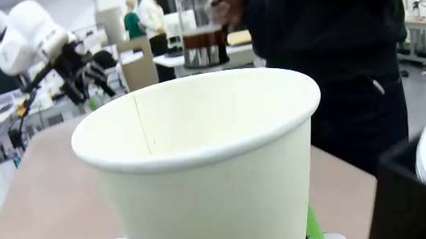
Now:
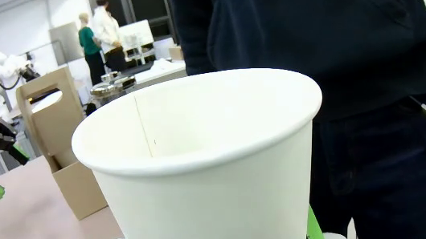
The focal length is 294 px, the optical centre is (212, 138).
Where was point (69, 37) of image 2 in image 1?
[114, 20]
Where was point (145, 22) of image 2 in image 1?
[191, 11]
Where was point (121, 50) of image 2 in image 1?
[165, 37]
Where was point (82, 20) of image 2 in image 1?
[128, 5]
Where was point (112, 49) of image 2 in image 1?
[157, 35]
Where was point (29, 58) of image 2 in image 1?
[74, 38]
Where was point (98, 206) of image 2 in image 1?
hidden
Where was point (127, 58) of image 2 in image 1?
[169, 45]
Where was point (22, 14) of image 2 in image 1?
out of view
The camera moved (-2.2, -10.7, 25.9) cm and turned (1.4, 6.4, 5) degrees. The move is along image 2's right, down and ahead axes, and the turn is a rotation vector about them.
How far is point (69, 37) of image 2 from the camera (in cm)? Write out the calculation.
Same point in image 1: (114, 20)
Lens distortion: too large to triangulate
Depth by eye ~ 535.3 cm
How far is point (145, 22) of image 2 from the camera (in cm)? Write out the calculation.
Same point in image 1: (191, 11)
Lens distortion: too large to triangulate
Depth by eye ~ 481.2 cm
